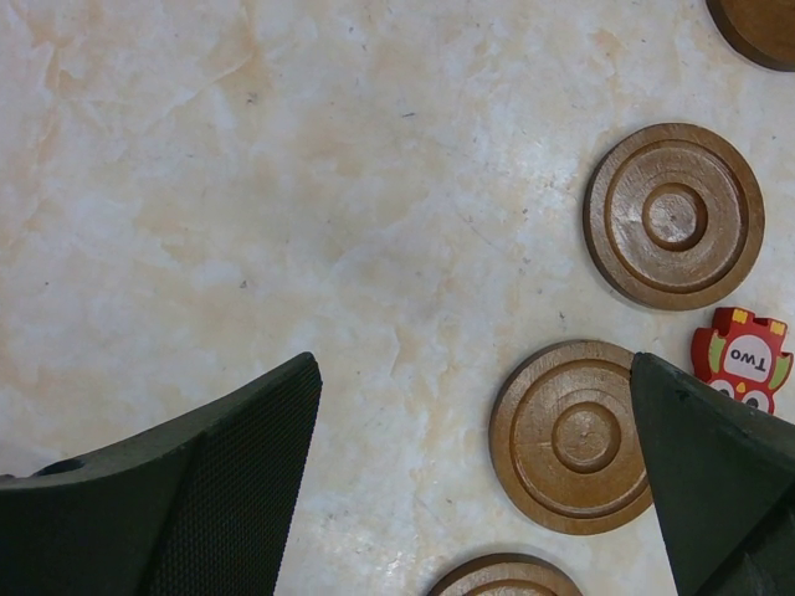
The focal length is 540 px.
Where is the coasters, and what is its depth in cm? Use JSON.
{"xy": [579, 437], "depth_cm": 30.5}
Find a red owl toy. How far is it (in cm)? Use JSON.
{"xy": [744, 360], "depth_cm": 30.7}
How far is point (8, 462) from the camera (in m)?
0.270
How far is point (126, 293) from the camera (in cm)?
27.8
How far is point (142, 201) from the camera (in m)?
0.280
